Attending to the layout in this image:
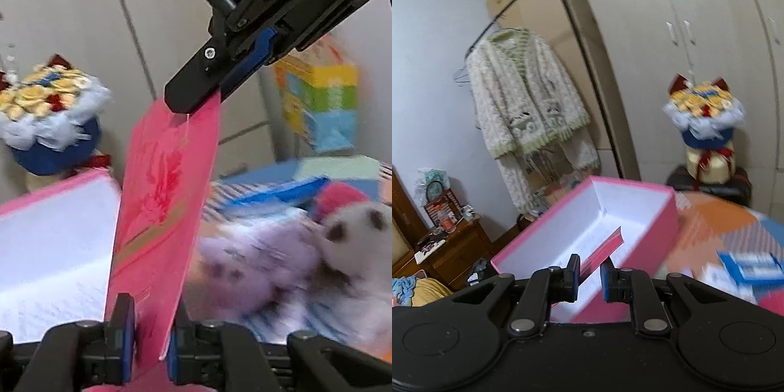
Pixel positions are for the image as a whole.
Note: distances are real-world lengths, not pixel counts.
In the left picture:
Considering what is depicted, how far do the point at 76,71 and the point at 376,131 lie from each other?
672 mm

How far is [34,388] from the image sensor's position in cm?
6.8

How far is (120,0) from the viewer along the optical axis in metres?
1.017

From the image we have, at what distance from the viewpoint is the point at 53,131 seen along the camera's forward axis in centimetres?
75.2

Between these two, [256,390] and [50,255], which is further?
[50,255]

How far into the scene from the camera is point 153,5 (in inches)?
41.84

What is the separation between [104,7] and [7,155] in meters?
0.454

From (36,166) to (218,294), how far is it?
1.911 feet

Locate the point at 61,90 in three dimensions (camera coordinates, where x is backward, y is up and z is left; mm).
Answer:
(-788, 210, 259)

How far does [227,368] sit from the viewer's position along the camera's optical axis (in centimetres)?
8.1

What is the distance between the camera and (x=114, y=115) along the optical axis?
1092mm

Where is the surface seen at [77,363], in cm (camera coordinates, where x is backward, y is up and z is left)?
(-8.5, -3.7, 2.5)

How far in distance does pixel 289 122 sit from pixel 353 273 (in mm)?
783

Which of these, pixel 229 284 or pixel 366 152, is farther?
pixel 366 152

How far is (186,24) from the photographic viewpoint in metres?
1.121

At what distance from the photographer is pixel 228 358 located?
8.6 cm

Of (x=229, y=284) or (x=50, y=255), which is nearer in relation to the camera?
(x=229, y=284)
